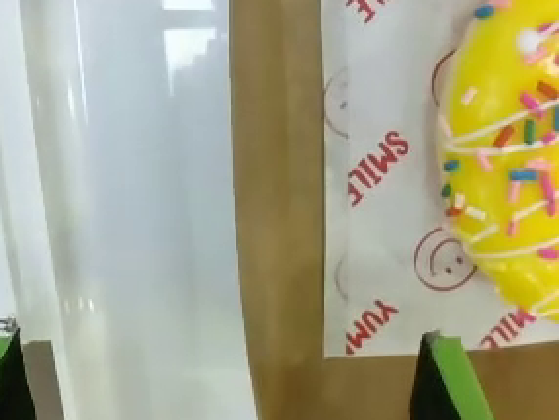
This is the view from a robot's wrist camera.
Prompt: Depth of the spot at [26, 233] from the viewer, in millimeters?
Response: Its depth is about 155 mm.

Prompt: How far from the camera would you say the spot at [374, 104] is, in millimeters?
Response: About 168 mm from the camera.

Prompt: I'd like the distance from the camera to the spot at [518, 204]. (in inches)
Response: 5.7 in from the camera.

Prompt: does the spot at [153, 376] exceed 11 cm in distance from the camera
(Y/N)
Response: Y

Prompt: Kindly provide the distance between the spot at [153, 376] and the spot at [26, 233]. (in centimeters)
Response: I'd say 5.8 cm.

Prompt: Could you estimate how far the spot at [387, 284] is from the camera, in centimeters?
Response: It's 18.5 cm away.

